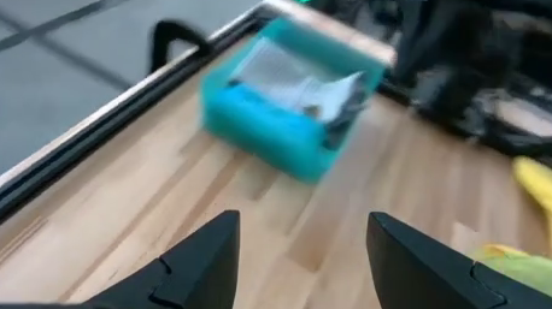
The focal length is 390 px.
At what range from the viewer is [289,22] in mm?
629

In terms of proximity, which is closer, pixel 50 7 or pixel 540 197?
pixel 540 197

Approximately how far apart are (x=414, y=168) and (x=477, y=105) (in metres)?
0.179

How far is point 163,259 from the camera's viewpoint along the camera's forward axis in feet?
0.246

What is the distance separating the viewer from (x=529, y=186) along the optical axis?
56.0 cm

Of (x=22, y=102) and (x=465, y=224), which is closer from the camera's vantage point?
(x=465, y=224)

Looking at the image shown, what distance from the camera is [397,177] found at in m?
0.519

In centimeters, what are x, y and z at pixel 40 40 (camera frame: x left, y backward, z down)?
(111.9, -185.0, -54.4)

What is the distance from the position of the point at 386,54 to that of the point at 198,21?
1.844 meters

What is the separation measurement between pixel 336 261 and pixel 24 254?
0.288 m

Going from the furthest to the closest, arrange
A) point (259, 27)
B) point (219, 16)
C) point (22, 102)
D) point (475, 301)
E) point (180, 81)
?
point (219, 16) > point (22, 102) > point (259, 27) > point (180, 81) > point (475, 301)

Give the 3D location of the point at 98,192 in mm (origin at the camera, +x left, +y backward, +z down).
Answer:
(176, -385, 38)

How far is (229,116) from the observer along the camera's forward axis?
458 millimetres

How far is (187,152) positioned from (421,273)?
402 millimetres

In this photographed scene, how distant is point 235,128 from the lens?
0.466m

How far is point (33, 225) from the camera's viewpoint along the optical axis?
345 millimetres

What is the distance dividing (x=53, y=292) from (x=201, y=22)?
7.367ft

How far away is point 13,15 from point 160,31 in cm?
184.2

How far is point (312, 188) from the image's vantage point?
0.465 m

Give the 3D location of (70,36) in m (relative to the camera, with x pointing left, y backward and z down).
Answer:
(1.015, -1.927, -0.584)

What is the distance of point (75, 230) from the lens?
1.158 ft

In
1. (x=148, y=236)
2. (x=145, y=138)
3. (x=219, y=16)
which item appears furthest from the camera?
(x=219, y=16)

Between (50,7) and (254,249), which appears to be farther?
(50,7)
